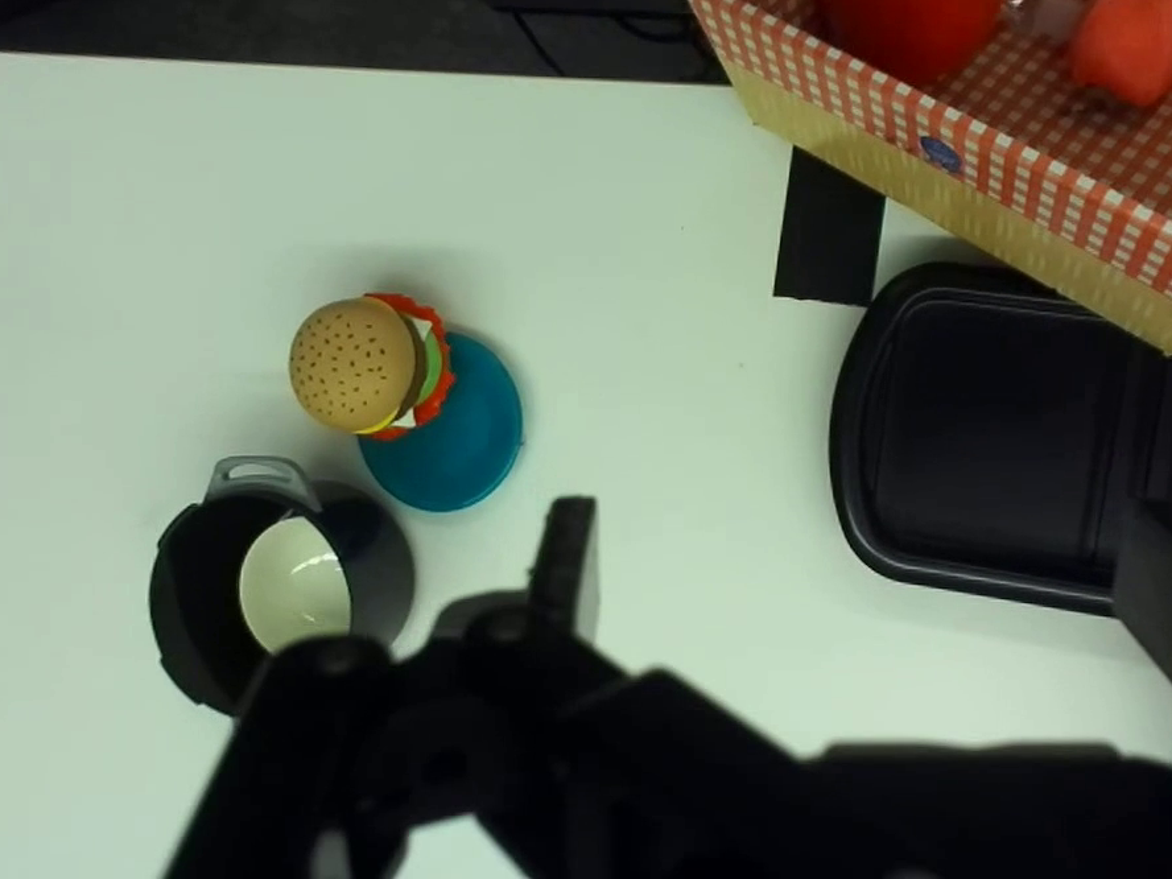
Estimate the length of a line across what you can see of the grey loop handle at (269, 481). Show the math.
Real size ≈ 5.1 cm
Edges: (212, 474), (310, 486)
Size in the image = √((310 − 212)² + (486 − 474)²) = 99 px
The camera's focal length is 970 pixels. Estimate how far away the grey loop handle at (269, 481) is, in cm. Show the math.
Depth = focal length × real size ÷ size in the image = 970 × 5.1 ÷ 99 = 50.0 cm
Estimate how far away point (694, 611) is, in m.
0.53
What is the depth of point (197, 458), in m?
0.59
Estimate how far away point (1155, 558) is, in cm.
14.6
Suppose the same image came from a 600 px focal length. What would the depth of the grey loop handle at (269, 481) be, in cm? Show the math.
Depth = focal length × real size ÷ size in the image = 600 × 5.1 ÷ 99 = 30.9 cm
